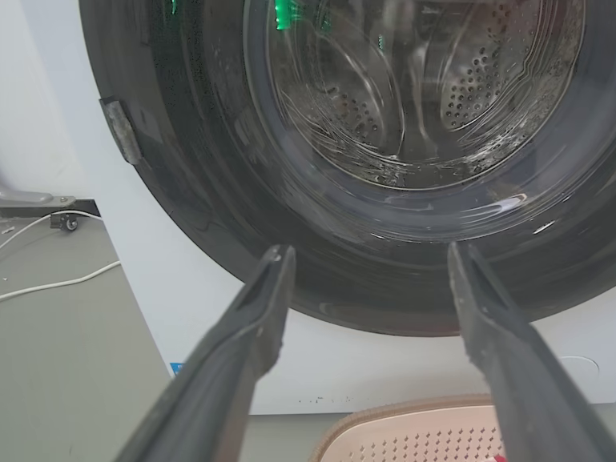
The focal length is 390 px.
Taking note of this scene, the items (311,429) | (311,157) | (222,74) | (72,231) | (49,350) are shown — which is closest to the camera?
(222,74)

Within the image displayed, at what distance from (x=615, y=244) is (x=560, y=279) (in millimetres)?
56

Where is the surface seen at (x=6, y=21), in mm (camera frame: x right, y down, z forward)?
(-602, -423, 872)

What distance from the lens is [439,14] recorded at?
1.013ft

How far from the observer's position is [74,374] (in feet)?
2.335

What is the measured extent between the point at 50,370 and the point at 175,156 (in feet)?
1.954

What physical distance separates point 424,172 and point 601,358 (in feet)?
1.108

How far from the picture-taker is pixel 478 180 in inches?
14.83

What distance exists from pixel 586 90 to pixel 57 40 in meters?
0.417

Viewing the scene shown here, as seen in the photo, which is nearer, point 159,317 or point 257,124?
point 257,124

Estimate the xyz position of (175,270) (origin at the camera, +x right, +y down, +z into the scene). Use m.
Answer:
(-0.130, 0.039, 0.421)

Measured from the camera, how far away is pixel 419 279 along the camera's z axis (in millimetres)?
360

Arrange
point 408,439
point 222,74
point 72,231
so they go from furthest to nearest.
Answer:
1. point 72,231
2. point 408,439
3. point 222,74

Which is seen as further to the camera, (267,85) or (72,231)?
(72,231)

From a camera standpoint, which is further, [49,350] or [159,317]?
[49,350]

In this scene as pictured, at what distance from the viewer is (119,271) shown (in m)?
0.930

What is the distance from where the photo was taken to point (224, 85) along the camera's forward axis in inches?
12.21

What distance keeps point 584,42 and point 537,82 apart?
0.158 ft

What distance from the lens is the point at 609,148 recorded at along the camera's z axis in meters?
0.288

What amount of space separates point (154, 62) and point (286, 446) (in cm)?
48.7

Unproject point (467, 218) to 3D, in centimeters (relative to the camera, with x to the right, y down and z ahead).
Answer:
(15.4, -1.2, 36.6)

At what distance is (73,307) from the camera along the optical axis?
850 mm

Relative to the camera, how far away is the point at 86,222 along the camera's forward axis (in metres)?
1.118
